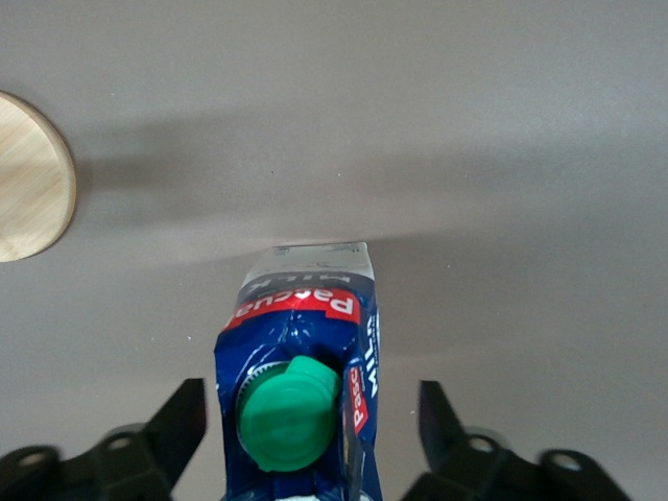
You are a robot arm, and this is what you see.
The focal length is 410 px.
In the depth comparison of the spot at pixel (379, 198) and the carton at (314, 314), the closer one is the carton at (314, 314).
Between the spot at pixel (381, 328) and the spot at pixel (259, 388), the nearer to the camera turns out to be the spot at pixel (259, 388).
The camera sees the spot at pixel (156, 84) at a depth of twenty-nine centimetres.
The spot at pixel (22, 287) has a depth from the camera of thirty-two centimetres.
